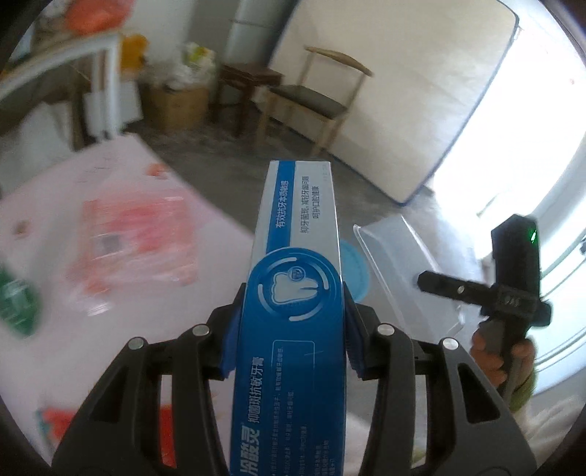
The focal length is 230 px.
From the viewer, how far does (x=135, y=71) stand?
36.66 inches

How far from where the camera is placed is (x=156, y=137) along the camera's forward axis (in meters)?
1.135

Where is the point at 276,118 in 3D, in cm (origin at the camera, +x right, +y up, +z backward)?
(-13.9, 92.3, -163.6)

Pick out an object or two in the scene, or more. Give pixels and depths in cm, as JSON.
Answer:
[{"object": "toothpaste box", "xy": [293, 292], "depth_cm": 10.4}]

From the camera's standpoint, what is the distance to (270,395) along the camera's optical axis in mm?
74

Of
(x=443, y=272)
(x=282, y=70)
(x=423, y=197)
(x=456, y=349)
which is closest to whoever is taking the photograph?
(x=456, y=349)

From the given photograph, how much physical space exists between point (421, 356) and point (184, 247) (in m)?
0.253

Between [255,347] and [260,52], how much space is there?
2015 millimetres

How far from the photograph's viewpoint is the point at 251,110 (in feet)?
5.574

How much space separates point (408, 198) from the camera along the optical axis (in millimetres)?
1433

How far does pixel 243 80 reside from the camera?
1.083m

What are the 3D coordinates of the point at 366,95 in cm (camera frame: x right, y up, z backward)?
(47.0, 89.9, -121.1)

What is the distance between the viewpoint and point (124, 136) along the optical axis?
36.1 cm

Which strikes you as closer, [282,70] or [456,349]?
[456,349]

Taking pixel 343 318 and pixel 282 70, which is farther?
pixel 282 70

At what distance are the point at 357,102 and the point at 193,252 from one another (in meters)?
1.447

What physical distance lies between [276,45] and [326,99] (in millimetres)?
801

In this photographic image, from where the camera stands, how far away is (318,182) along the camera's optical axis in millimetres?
154
